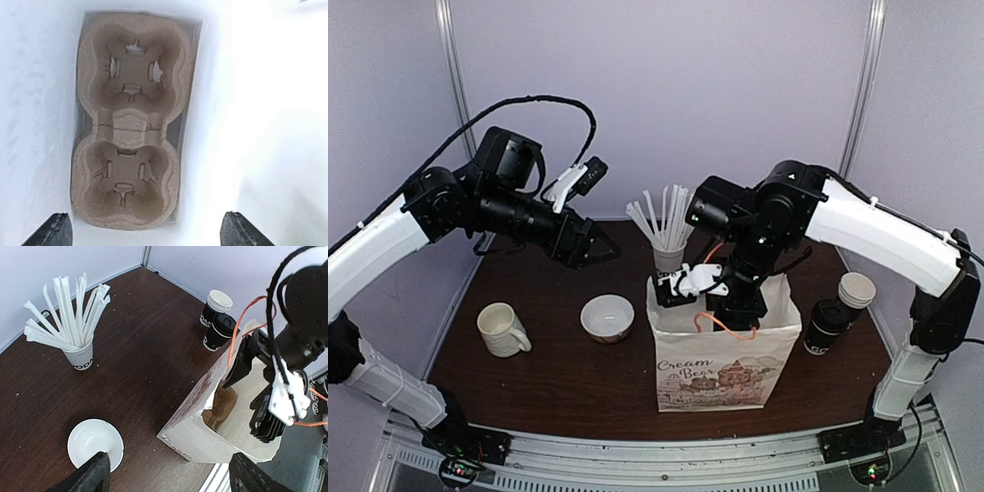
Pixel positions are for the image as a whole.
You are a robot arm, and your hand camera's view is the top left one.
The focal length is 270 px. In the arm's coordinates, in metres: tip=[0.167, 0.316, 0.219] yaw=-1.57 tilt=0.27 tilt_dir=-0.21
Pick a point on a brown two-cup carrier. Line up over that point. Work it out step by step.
Brown two-cup carrier: pixel (130, 123)
Where the gripper would land: (134, 120)
Error right in the picture ≈ -0.005 m
Error up in the picture ≈ -0.003 m
Picture right, in the arm's axes = (cos(yaw), sin(yaw)) = (cos(-1.57), sin(-1.57)) = (0.001, -1.000)
Picture up, in the arm's axes = (-sin(yaw), cos(yaw)) = (1.000, 0.001)
Move = error right × picture right + error up × picture up = -0.005 × (0.001, -1.000) + (-0.003) × (1.000, 0.001) = (-0.003, 0.005) m
Target = tip + move = (0.167, 0.316) + (-0.003, 0.005) = (0.164, 0.321) m
Length of the move = √((-0.003)² + 0.005²) = 0.006 m
Lined up to begin with (within 0.02 m)? 0.006 < 0.02, so yes
